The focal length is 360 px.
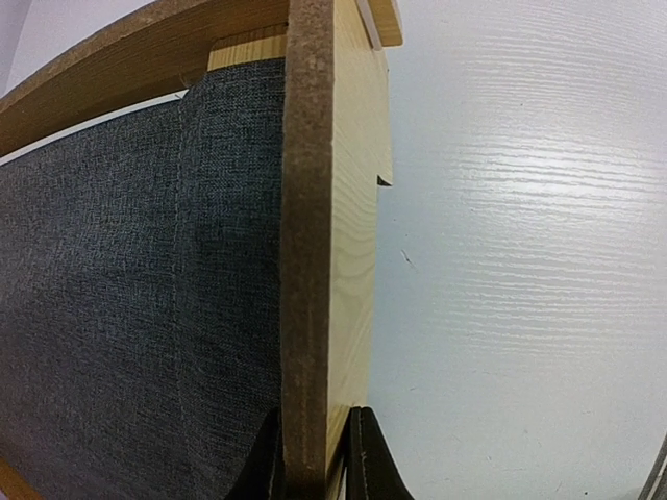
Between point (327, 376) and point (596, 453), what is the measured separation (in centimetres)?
24.4

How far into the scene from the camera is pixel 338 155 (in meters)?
0.064

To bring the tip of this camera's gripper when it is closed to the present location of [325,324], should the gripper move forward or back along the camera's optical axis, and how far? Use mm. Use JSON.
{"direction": "back", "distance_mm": 29}

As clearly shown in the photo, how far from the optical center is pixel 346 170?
0.233 ft

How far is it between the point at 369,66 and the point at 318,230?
6.3 centimetres

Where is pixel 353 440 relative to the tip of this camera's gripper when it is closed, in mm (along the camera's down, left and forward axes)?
(-6, -8, -17)

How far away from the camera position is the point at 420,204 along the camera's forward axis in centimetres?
19.3

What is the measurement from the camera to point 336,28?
6.1cm

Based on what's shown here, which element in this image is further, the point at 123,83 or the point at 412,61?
the point at 412,61

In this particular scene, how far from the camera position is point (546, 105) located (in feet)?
0.559

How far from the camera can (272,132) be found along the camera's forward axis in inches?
3.51

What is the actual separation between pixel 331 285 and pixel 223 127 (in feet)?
0.190

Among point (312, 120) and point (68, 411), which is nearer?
point (312, 120)

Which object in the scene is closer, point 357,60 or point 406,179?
point 357,60

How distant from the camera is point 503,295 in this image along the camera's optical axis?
0.183m

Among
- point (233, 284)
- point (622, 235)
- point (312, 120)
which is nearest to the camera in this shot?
point (312, 120)

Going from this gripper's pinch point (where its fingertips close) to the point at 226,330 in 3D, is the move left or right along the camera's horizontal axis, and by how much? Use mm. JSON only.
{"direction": "left", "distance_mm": 28}

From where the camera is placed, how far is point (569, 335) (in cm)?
17.1

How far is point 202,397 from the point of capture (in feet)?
0.343

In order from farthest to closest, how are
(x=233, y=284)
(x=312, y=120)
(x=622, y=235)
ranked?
(x=622, y=235)
(x=233, y=284)
(x=312, y=120)

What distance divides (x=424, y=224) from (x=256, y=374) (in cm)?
13.2

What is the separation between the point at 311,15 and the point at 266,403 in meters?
0.101

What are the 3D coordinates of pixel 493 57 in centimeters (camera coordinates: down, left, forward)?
(-11.2, -10.3, 17.7)

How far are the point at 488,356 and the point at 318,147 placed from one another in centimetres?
17.8

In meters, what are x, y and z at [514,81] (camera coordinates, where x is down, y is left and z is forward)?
(-0.096, -0.113, 0.175)

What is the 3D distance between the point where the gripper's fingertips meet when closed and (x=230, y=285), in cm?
4.9

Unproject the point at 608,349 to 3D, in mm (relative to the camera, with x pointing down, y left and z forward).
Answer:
(65, -176, 164)
